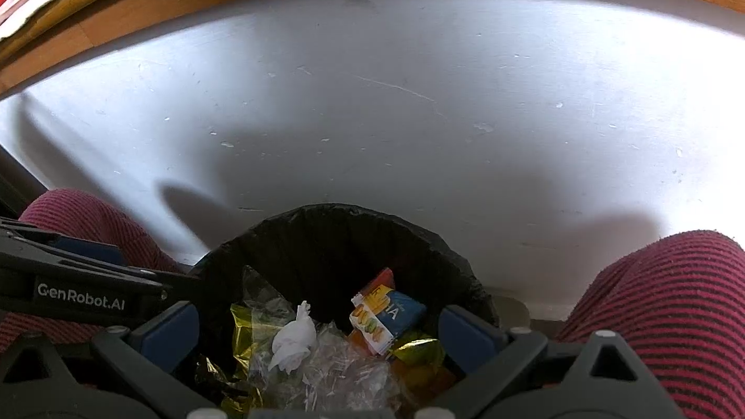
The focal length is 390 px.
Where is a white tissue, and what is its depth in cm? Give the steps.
Pixel: (293, 342)
Opposite edges: (280, 330), (309, 352)
Size in pixels = sqrt((309 - 280)^2 + (352 - 330)^2) = 36 px
Real size ≈ 3.2 cm
Distance = focal length * real size / size in pixels = 390 * 3.2 / 36 = 34.7 cm
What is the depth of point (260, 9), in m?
0.235
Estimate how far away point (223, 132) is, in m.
0.368
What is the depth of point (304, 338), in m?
0.324
